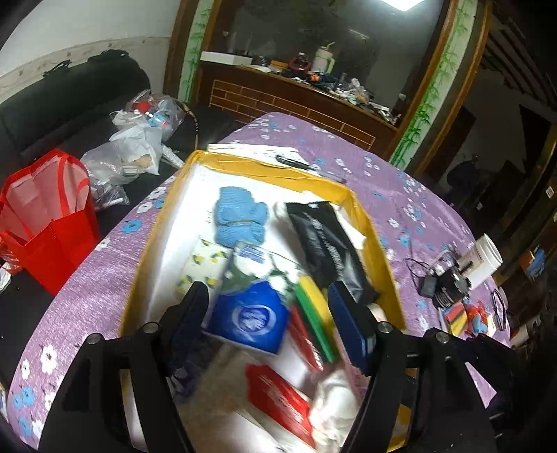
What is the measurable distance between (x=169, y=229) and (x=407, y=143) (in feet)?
4.93

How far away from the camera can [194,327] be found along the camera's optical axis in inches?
3.41

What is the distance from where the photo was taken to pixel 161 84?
44.25 inches

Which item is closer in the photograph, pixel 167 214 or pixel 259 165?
pixel 167 214

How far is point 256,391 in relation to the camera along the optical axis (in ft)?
0.32

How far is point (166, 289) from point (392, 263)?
291mm

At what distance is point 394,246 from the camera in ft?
1.03

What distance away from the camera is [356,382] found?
4.55 inches

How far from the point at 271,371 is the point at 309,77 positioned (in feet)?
4.18

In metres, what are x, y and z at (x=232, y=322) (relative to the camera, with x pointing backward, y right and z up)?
(-0.124, -0.022, -0.058)

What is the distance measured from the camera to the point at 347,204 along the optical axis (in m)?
0.29

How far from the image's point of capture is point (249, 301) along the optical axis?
13.3 centimetres

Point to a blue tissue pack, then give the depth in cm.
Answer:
(249, 319), 12.7 cm

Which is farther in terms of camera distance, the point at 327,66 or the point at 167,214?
the point at 327,66

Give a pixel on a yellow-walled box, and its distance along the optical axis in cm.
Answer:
[371, 226], 24.7 cm

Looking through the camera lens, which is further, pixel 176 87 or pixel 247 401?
pixel 176 87

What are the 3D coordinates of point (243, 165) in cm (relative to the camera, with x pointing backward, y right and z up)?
(-26.2, -3.1, 8.0)

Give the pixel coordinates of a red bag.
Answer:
[52,223]

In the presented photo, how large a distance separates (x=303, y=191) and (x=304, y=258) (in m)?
0.10

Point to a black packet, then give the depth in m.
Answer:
[327, 244], 0.196 m

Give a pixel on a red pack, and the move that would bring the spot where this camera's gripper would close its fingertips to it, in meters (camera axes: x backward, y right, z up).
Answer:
[279, 397], offset (0.028, 0.007, -0.070)

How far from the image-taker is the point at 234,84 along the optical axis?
102.2cm

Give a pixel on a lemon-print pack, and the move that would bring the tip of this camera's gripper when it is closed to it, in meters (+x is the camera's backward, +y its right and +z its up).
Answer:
(205, 266), offset (-0.031, -0.048, 0.005)
